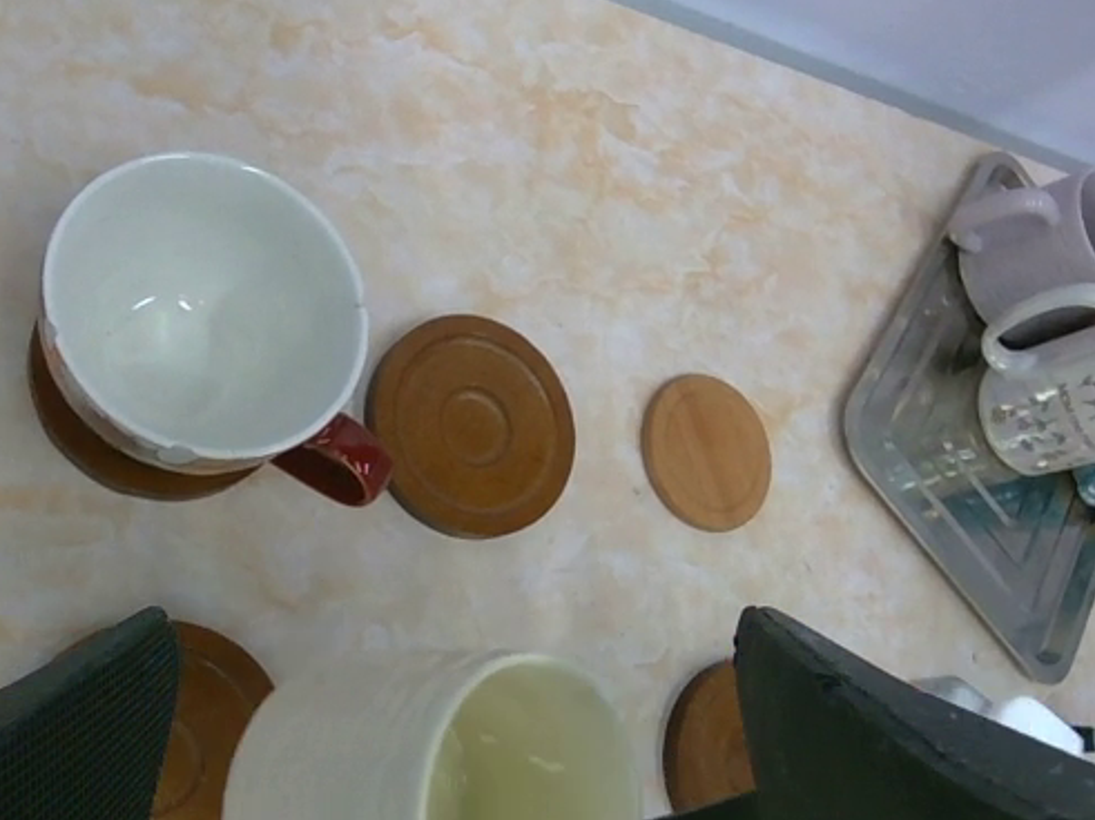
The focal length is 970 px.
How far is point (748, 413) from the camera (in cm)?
56.0
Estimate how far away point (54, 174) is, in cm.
40.0
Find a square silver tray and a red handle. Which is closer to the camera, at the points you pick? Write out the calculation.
Square silver tray: at (946, 486), depth ~ 64.3 cm
Red handle: at (349, 457), depth ~ 35.3 cm
Depths: 35.3 < 64.3
Answer: red handle
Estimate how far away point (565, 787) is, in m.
0.291
